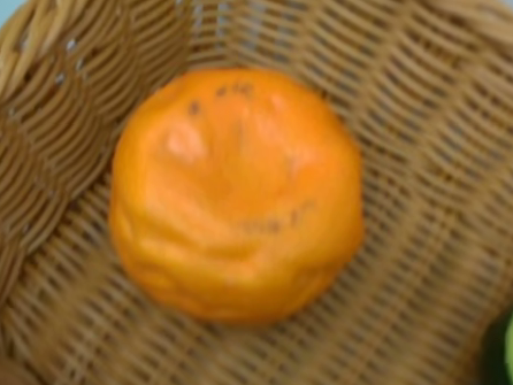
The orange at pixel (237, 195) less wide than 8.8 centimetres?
Yes

